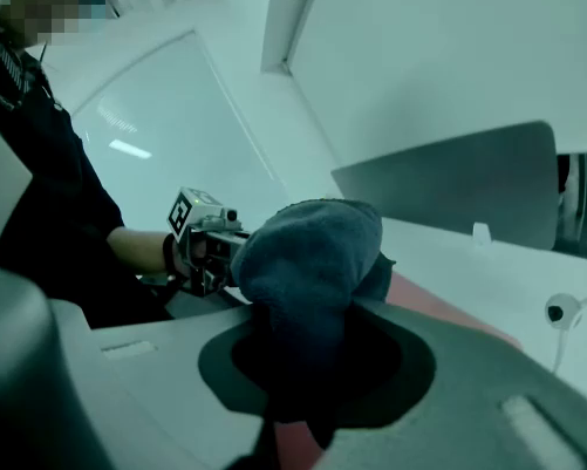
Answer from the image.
At what distance from the camera does the cloth at pixel x=308, y=252 appear?
a) 4 cm
b) 20 cm
c) 9 cm
c
What distance is there between the cloth at pixel x=308, y=252 and the spot at x=300, y=271? Round it.
1 cm.
Which one is closer up, the spot at x=335, y=144 or the spot at x=380, y=65?
a) the spot at x=380, y=65
b) the spot at x=335, y=144
a
Camera distance of the spot at x=300, y=271?
a) 9 cm
b) 30 cm
c) 17 cm
a
If you measured straight from the spot at x=380, y=65 to the spot at x=311, y=224 with a ruler, what would you get?
a) 31 cm
b) 9 cm
c) 59 cm
d) 16 cm
c
Give me the depth of the spot at x=240, y=101.
a) 82 cm
b) 29 cm
c) 49 cm
d) 137 cm
a
